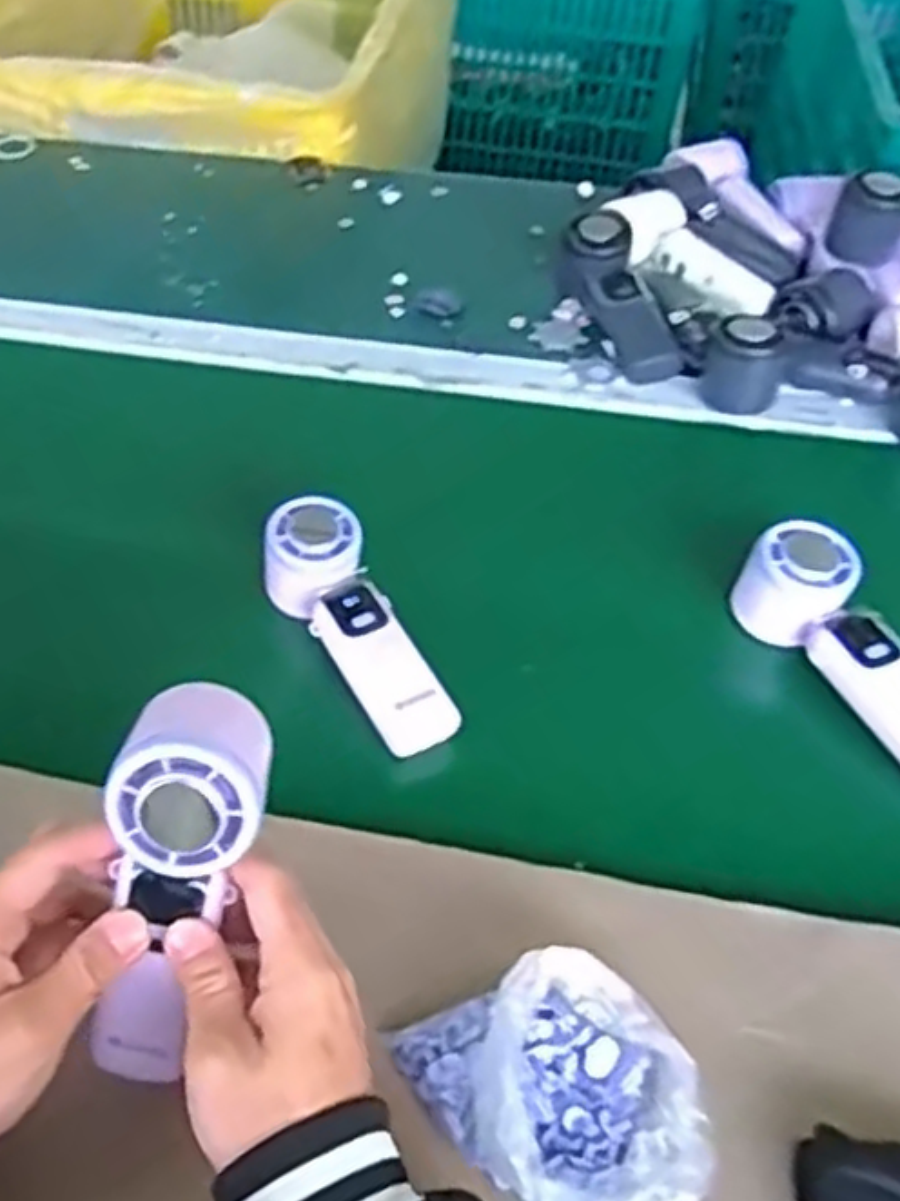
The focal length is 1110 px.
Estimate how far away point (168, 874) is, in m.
0.41
